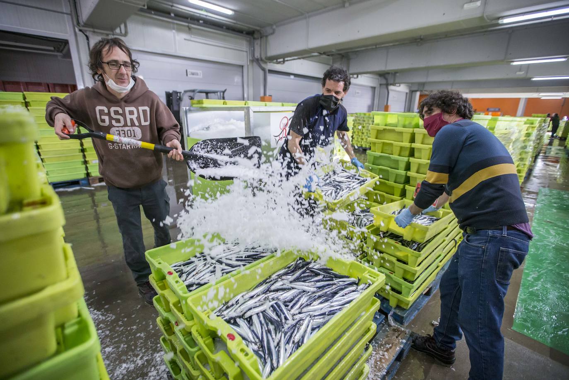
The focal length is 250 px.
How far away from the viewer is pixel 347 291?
1.54 meters

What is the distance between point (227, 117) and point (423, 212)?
130 inches

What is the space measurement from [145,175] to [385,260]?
101 inches

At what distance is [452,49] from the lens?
983cm

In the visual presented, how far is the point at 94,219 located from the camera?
4520 mm

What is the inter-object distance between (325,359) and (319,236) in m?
1.43

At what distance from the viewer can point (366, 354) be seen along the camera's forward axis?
1.67 metres

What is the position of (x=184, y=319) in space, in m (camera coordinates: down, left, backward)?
(0.71, 0.55, -1.37)

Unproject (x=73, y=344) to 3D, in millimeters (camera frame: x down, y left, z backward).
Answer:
(412, 564, -668)

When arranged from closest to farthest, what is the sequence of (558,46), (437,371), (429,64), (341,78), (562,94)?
(437,371), (341,78), (558,46), (429,64), (562,94)

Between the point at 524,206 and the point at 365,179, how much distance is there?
179 centimetres

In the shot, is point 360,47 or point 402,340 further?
point 360,47

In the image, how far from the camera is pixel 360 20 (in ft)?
22.1

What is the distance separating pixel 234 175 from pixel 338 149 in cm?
339

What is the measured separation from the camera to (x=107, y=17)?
578cm

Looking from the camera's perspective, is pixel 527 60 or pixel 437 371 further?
pixel 527 60

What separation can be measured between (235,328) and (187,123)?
3.41 meters

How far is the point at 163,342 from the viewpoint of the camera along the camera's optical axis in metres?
1.93

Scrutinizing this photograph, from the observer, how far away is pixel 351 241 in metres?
2.80

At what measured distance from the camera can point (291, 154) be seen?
2.99m

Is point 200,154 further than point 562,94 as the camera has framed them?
No

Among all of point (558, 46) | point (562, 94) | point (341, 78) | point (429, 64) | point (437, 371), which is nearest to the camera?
point (437, 371)

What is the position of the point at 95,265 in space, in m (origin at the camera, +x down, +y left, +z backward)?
(0.99, 2.50, -3.31)
